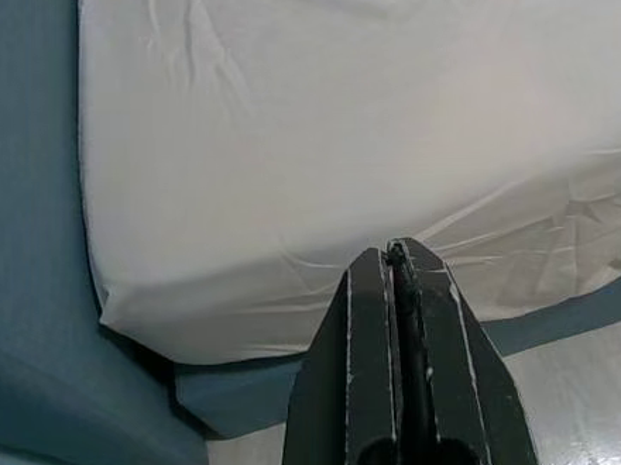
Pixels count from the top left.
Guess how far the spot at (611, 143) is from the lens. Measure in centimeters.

45.1 centimeters.

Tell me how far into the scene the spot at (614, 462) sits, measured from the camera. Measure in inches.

28.0 inches.

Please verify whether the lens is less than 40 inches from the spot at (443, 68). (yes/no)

Yes.

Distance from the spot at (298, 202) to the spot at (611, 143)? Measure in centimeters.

26.8 centimeters.

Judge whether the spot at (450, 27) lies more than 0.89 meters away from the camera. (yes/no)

No.

